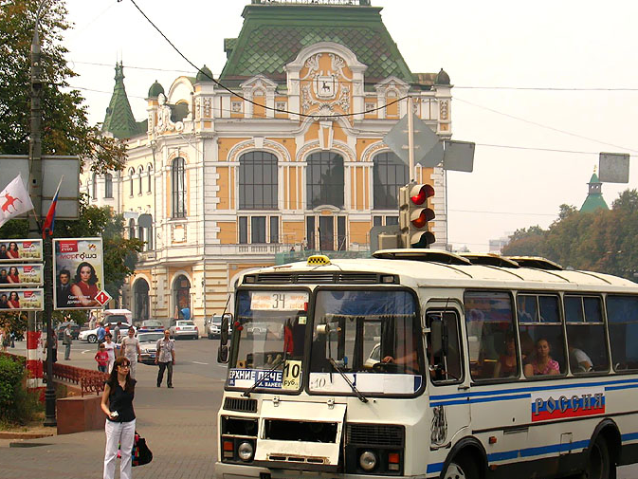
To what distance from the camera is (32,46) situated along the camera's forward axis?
21289mm

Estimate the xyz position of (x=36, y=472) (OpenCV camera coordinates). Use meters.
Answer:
(-3.79, 3.13, 14.53)

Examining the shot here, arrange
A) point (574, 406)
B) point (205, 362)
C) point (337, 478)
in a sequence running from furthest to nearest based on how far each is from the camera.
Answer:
point (205, 362)
point (574, 406)
point (337, 478)

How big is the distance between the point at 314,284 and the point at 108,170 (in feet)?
75.3

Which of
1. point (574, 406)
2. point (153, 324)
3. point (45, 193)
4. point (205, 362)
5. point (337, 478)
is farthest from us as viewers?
point (153, 324)

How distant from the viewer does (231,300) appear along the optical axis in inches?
469

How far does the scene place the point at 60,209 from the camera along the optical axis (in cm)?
2116

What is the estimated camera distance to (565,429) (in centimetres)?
1263

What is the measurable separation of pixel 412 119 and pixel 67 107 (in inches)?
427

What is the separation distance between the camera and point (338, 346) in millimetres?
10663

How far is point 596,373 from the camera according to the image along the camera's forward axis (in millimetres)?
13400

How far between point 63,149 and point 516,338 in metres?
19.2

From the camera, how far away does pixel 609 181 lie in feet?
102

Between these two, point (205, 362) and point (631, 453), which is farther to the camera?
point (205, 362)

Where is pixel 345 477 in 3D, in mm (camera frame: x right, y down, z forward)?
(251, 2250, 10196)

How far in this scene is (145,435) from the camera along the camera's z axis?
2004cm

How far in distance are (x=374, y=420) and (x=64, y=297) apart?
1207cm

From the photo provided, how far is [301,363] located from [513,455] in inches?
107

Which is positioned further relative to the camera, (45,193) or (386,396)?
(45,193)

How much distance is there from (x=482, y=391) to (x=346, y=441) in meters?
1.77

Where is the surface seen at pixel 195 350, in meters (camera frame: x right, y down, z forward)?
(-6.83, 6.15, 60.04)

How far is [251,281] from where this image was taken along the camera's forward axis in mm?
11449
